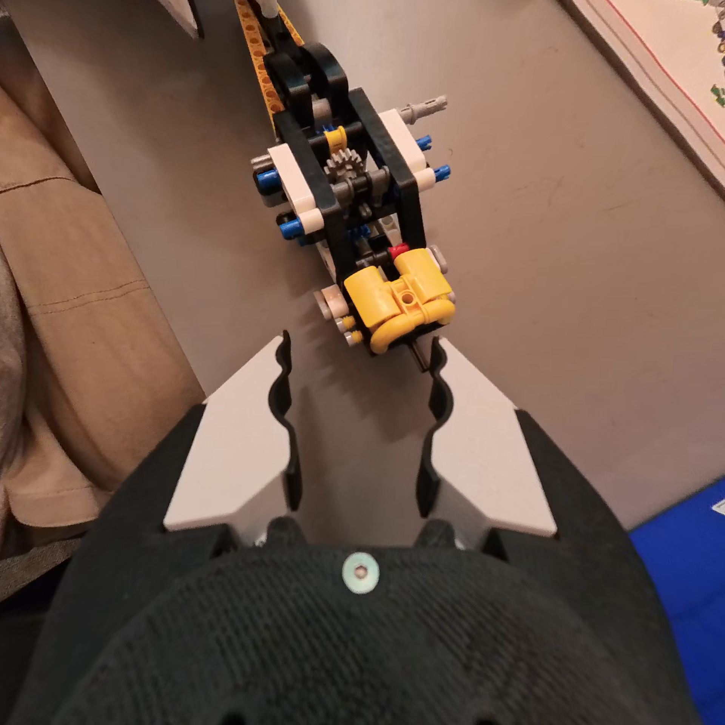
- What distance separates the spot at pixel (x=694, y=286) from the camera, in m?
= 0.169
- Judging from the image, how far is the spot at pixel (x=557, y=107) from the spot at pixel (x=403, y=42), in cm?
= 9.4
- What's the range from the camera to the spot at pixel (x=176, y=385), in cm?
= 23.9
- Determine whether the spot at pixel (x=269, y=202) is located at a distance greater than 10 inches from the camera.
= no
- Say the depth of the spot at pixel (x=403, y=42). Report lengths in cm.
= 17.2
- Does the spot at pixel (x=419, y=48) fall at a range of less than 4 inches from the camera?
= no
